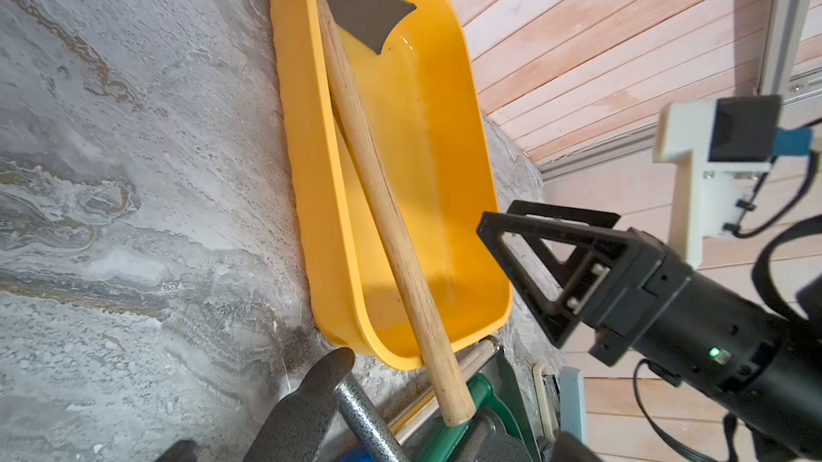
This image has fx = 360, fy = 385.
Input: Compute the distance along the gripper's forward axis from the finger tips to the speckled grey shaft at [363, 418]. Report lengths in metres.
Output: Approx. 0.104 metres
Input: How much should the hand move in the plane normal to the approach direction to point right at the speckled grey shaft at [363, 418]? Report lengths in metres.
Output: 0.006 metres to the left, 0.116 metres down
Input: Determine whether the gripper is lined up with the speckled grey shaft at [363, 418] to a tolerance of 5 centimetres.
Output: No
